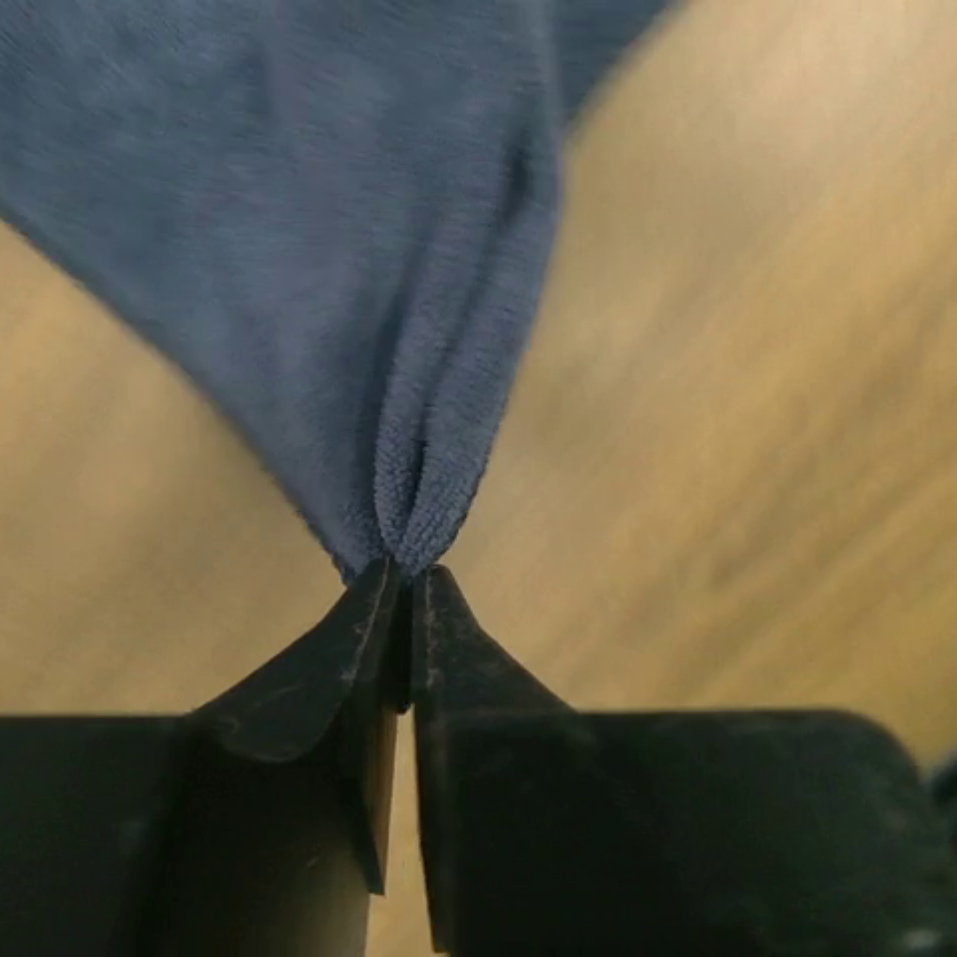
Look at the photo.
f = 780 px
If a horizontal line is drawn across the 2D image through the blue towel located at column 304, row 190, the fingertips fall below it.
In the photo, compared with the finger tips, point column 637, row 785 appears lower.
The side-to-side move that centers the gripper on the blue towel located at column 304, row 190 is 2 centimeters to the left.
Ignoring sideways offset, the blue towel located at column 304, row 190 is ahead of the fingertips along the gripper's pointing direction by 7 centimeters.
